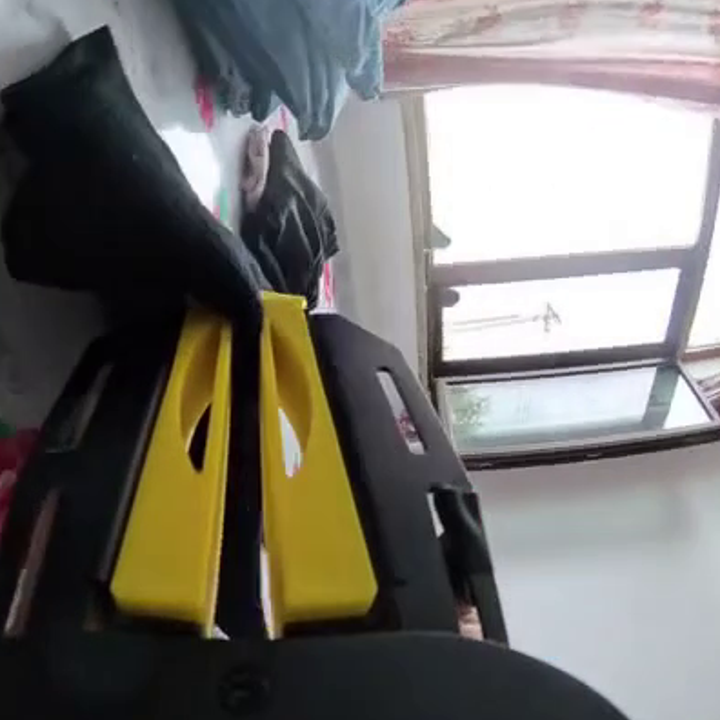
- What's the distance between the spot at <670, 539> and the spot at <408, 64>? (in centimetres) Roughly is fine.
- 234 cm.
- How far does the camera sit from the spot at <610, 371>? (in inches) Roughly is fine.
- 112 in.
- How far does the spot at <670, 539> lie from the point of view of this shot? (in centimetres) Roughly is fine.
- 215 cm.
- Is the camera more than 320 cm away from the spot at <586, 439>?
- No.
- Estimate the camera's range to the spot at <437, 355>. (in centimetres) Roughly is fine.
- 269 cm.
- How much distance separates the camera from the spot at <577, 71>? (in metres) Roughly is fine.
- 1.67 m.
